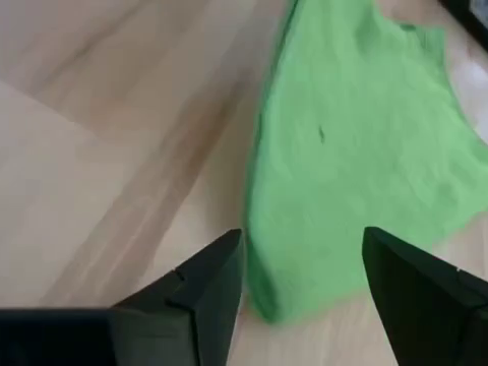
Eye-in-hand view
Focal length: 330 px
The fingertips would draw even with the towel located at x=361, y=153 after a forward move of 0.119 m.
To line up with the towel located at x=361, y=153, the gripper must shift right.
